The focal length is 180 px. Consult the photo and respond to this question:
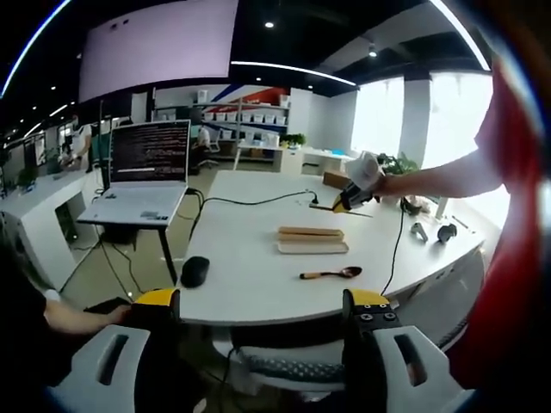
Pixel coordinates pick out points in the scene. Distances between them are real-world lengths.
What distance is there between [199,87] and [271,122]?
232.3 cm

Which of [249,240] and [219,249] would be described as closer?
[219,249]

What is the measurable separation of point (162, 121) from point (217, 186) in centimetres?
53.0

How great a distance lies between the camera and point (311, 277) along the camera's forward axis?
1.446 feet

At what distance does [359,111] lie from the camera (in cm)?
387.2

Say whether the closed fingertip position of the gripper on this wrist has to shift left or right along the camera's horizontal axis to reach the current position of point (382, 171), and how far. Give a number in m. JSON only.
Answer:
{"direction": "right", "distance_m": 0.260}

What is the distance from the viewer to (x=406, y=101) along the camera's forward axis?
2.264 metres

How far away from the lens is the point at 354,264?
500 millimetres

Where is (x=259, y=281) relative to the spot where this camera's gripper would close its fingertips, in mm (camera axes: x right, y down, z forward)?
(-22, 130, 296)

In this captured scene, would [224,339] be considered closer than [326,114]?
Yes

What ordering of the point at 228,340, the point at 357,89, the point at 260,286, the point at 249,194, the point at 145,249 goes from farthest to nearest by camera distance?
the point at 357,89, the point at 145,249, the point at 249,194, the point at 260,286, the point at 228,340

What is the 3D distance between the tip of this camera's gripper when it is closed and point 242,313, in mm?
271

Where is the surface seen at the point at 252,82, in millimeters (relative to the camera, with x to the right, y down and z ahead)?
(-472, -3537, 4242)

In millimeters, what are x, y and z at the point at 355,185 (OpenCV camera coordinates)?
(222, -58, 435)

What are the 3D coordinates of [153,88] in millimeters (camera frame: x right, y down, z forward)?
(-422, -436, 456)

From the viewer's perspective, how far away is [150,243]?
162.4 centimetres

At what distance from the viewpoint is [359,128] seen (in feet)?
13.006

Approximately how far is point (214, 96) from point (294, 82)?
2.346m

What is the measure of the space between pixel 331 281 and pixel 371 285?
12.2 cm

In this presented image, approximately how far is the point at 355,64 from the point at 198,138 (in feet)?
13.827

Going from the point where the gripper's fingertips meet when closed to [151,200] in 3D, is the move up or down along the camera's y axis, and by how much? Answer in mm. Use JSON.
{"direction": "up", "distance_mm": 75}

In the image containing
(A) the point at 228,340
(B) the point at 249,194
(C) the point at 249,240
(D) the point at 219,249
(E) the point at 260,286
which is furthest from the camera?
(B) the point at 249,194

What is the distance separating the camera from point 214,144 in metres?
4.579

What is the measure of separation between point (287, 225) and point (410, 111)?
350.4cm

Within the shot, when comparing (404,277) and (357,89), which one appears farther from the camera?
(357,89)

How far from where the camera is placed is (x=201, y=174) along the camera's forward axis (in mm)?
3920

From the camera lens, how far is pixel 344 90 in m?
4.222
